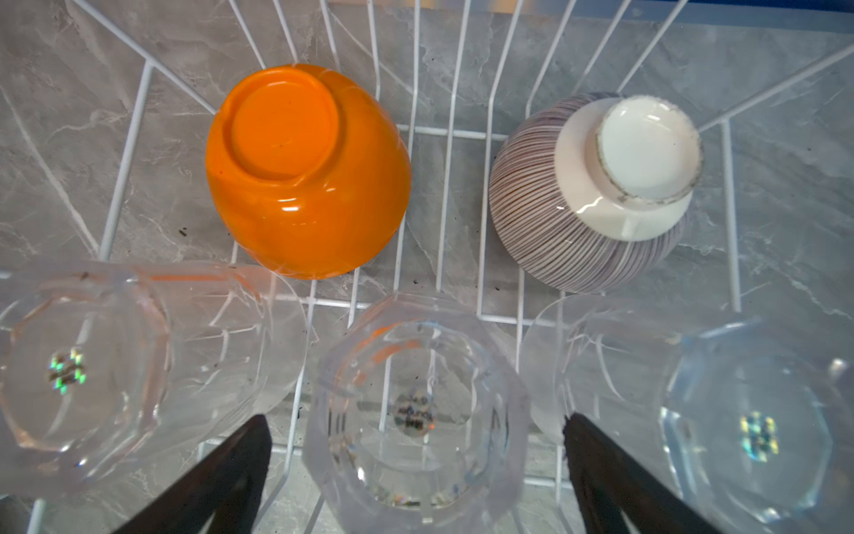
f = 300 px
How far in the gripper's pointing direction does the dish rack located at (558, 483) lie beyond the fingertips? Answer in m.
0.046

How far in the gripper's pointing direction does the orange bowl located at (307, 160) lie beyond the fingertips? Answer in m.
0.080

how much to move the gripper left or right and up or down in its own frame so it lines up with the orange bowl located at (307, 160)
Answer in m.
left by 0.048; up by 0.064

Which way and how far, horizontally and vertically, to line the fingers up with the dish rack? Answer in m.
right by 0.091; down by 0.115

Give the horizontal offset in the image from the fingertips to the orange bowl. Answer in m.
left by 0.048

